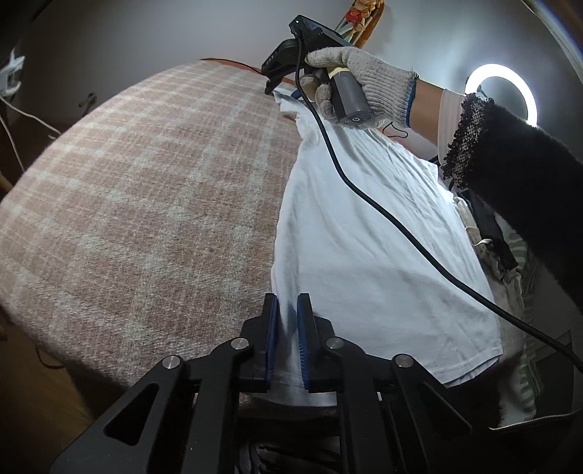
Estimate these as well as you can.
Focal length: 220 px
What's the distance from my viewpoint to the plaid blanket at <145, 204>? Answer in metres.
0.123 m or so.
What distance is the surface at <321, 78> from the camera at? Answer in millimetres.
Estimated at 206 mm.
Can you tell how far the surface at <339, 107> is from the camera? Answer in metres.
I'd estimate 0.194 m.
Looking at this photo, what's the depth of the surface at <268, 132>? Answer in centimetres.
Its depth is about 23.2 cm.
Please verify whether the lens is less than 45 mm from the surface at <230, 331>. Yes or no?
No
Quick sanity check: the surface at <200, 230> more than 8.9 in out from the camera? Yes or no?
No
